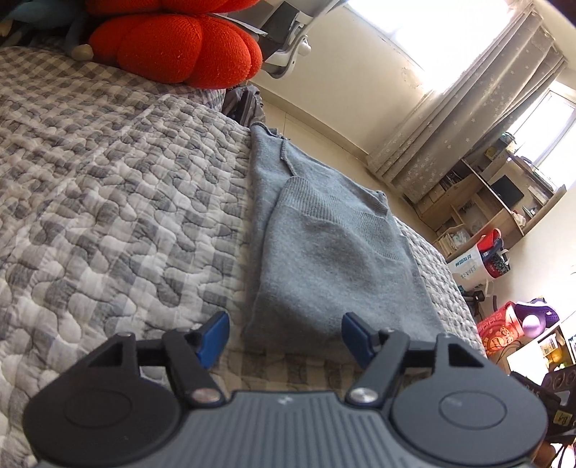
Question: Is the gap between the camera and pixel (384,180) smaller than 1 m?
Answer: no

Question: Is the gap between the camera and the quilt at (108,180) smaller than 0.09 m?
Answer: no

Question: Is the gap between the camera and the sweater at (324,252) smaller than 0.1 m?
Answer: no

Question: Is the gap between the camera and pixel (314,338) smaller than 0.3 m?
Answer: yes

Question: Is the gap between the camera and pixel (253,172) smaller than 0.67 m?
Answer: yes

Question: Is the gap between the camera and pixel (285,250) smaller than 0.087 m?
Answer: no

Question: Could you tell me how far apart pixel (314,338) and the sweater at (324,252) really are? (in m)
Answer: 0.077 m

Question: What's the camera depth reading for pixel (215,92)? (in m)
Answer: 0.516 m

